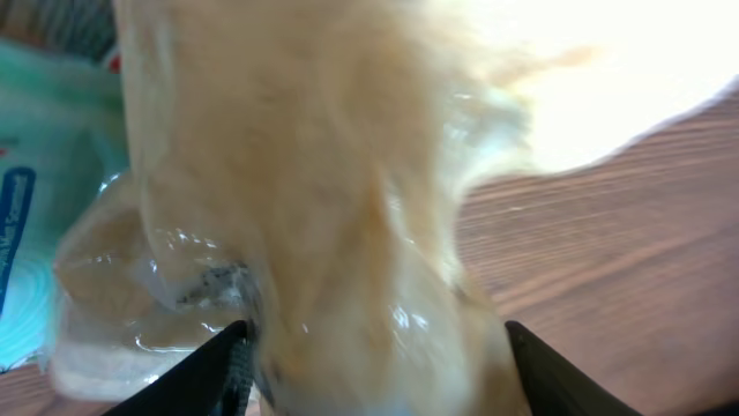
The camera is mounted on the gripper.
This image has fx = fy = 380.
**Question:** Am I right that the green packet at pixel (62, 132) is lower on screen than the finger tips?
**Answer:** no

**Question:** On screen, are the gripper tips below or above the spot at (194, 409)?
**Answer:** above

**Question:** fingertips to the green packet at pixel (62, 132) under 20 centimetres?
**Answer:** yes

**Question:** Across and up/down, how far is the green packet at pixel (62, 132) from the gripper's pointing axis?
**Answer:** left: 10.6 centimetres, up: 3.9 centimetres

